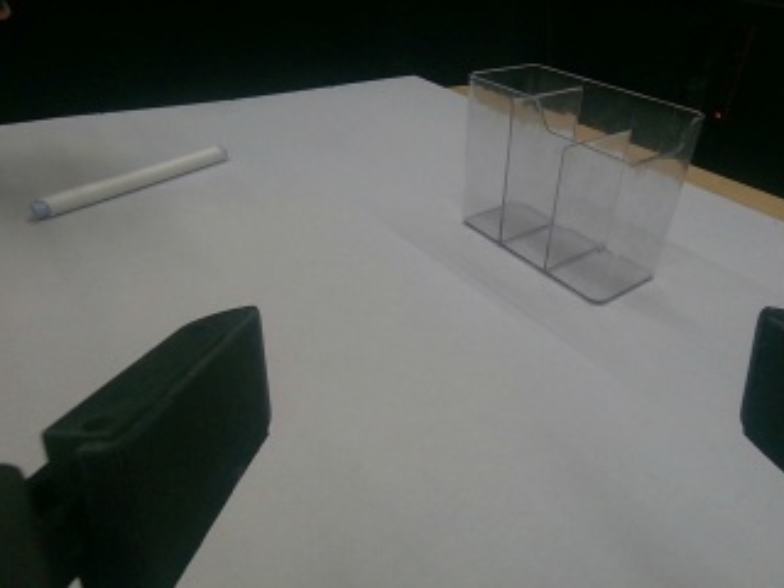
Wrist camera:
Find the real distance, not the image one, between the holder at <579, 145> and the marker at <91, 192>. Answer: 33.3 cm
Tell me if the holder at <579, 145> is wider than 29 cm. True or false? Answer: false
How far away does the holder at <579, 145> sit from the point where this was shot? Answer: I'd estimate 27.4 cm.
